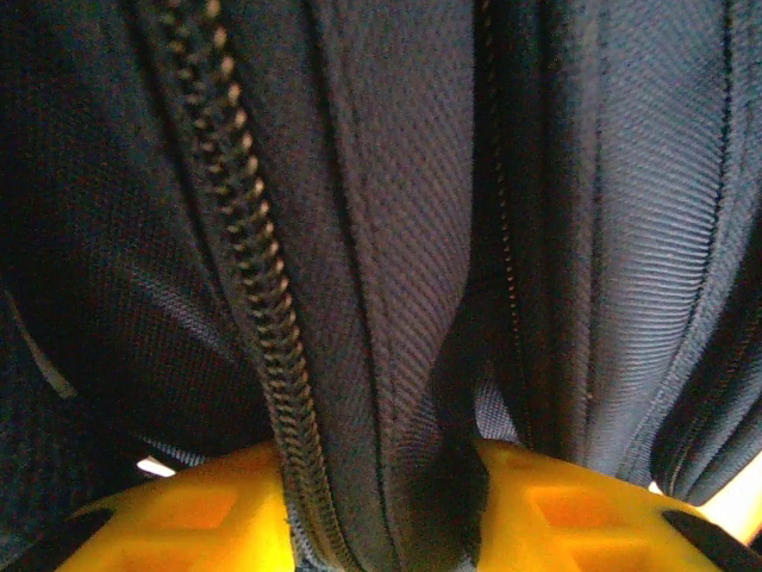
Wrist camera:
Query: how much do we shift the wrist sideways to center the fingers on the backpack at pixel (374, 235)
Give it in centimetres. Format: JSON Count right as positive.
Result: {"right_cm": -0.2}
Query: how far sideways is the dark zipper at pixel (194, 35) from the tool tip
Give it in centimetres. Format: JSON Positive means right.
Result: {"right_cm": -1.8}
